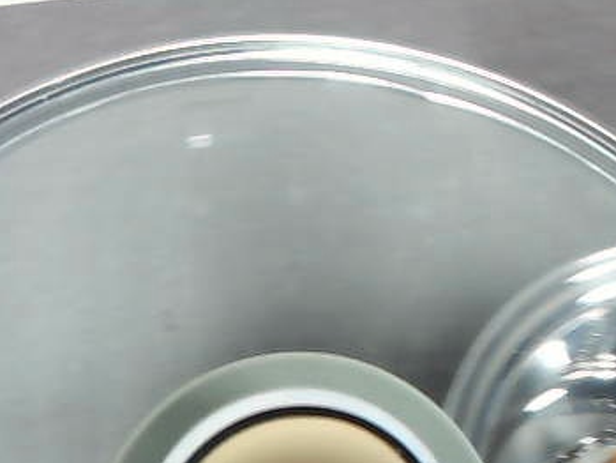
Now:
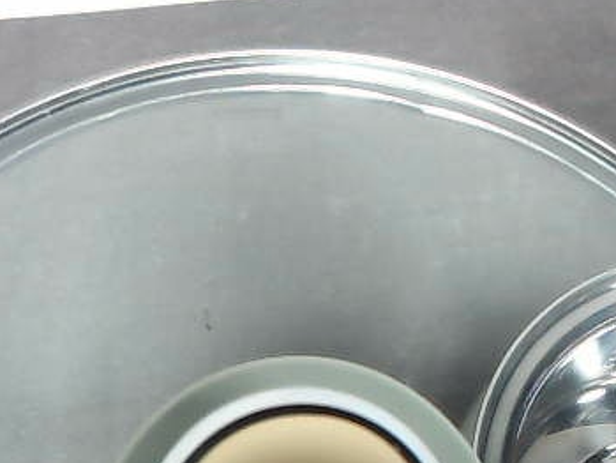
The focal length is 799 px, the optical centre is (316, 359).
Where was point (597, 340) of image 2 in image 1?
[566, 330]
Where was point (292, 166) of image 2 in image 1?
[251, 158]
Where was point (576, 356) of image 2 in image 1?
[544, 347]
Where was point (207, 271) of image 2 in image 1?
[166, 270]
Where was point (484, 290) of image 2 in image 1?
[453, 280]
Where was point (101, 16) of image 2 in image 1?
[47, 6]
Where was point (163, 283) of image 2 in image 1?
[120, 285]
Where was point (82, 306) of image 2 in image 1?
[36, 312]
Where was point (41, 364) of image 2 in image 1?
out of view
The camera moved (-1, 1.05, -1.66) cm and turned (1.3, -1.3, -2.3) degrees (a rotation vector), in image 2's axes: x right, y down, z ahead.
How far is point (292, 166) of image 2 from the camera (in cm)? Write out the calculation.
Same point in image 1: (251, 158)
Lens distortion: small
With the camera's turn undone = (251, 158) rotated by (-1.3, 1.3, 2.3) degrees = (277, 175)
Parallax in x = 277 - 292 = -15 px
Pixels from centre = 277 - 316 = -39 px
Depth = (focal length * move right - pixels from centre * move ahead) / parallax = (799 * (-1) - (-39) * (-1.66)) / (-15) = (-799 - 64.74) / (-15) = -863.74 / (-15) = 57.6 cm
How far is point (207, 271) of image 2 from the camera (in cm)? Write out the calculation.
Same point in image 1: (166, 270)
Lens distortion: small
With the camera's turn undone = (166, 270) rotated by (-1.3, 1.3, 2.3) degrees = (188, 283)
Parallax in x = 188 - 207 = -19 px
Pixels from centre = 188 - 316 = -128 px
Depth = (focal length * move right - pixels from centre * move ahead) / parallax = (799 * (-1) - (-128) * (-1.66)) / (-19) = (-799 - 212.48) / (-19) = -1011.48 / (-19) = 53.2 cm
